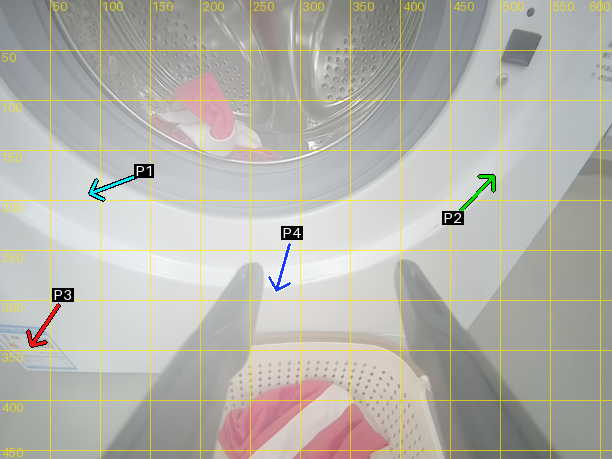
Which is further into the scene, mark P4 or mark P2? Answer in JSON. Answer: {"value": "mark P4"}
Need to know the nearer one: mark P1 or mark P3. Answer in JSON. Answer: {"value": "mark P1"}
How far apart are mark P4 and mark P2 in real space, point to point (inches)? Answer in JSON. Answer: {"value_in": 8.8}
